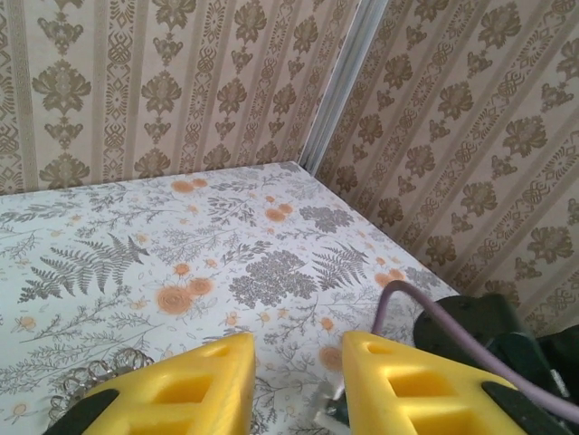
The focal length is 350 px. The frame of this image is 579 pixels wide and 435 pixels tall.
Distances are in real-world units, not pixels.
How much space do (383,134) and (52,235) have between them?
0.658 meters

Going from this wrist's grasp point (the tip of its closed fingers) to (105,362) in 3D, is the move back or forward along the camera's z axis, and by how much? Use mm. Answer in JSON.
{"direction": "forward", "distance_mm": 268}

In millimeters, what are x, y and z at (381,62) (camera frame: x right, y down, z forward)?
(194, -341, 767)

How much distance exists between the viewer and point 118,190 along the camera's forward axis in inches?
23.08

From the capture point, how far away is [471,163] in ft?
2.228

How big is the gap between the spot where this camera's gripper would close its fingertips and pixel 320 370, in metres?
0.383

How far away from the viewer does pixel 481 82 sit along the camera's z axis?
2.104 feet

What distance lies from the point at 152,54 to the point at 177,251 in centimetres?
29.8

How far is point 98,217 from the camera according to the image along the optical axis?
0.523 metres

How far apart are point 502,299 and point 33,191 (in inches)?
24.15

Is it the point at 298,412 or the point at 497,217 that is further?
the point at 497,217

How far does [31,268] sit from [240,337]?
450 mm

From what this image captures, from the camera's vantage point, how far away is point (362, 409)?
2.81 inches

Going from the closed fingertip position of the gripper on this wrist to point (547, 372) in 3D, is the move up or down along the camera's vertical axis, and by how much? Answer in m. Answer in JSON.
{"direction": "down", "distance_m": 0.063}

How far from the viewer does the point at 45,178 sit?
527mm

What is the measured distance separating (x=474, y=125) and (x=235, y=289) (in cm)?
53.3

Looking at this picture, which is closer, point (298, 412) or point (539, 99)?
point (298, 412)

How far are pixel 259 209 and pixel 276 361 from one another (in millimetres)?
319

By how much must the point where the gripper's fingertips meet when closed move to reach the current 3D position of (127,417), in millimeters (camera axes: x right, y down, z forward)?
(-29, -2, -36)

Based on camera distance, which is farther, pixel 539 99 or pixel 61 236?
pixel 539 99

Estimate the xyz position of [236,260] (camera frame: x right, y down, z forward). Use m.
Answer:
(-0.087, 0.066, 0.549)

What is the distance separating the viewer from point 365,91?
2.649 ft

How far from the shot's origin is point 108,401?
0.061 m

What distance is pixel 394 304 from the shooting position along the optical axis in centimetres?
59.2

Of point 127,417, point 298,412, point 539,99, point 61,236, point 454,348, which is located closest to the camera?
point 127,417

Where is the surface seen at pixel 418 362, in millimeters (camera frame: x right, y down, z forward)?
(26, 30, 72)

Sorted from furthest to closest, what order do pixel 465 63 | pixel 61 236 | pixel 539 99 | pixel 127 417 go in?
pixel 465 63
pixel 539 99
pixel 61 236
pixel 127 417
